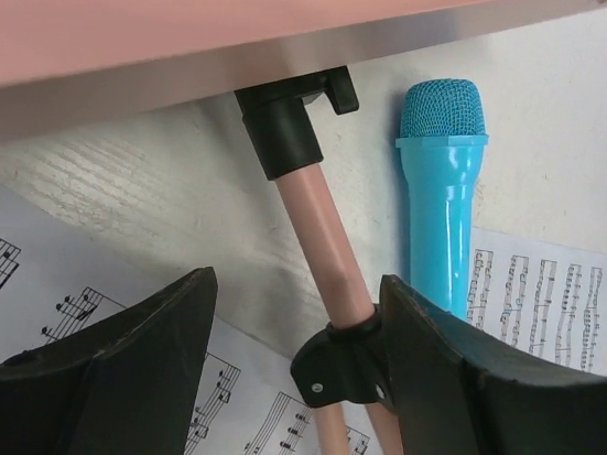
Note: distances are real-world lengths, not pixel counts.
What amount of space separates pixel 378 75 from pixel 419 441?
19.9cm

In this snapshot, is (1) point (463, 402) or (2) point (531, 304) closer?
(1) point (463, 402)

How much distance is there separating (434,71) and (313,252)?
17.5cm

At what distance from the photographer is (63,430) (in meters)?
0.06

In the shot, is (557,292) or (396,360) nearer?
(396,360)

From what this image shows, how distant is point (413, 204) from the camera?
23.7cm

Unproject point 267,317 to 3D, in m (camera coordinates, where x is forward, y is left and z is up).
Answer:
(0.210, 0.018, -0.044)

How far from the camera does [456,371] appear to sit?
0.230 ft

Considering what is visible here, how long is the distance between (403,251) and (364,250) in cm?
3.3

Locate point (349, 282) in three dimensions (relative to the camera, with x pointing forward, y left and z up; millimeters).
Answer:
(157, -17, -20)

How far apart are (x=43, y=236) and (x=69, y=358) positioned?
9.7 centimetres

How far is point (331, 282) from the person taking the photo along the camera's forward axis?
0.514ft

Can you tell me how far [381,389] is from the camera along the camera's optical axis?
0.521 ft

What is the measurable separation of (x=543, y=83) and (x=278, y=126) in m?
0.30

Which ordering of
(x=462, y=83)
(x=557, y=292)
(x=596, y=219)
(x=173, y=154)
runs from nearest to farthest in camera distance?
(x=173, y=154), (x=462, y=83), (x=557, y=292), (x=596, y=219)

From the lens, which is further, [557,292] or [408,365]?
[557,292]

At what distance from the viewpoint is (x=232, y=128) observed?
0.637ft

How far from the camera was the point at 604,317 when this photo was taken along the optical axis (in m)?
0.45

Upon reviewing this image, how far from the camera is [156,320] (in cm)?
9.9

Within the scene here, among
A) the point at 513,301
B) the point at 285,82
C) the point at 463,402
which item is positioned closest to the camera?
the point at 463,402

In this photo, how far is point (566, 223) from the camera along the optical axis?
0.39m

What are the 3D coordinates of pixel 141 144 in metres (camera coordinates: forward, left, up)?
(0.172, 0.064, 0.033)

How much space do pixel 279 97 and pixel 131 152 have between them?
0.07m
